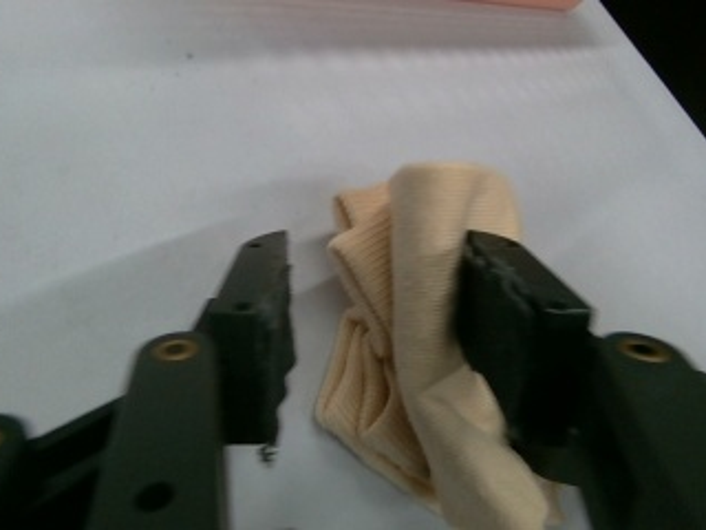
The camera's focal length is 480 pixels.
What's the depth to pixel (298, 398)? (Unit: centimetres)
11.4 cm
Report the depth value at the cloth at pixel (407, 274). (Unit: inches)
3.8 in
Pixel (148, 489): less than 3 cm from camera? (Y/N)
N
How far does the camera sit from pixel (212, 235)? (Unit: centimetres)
11.9 cm
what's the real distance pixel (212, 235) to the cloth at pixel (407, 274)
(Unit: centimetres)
5.2 cm
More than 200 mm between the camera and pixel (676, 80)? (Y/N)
Y
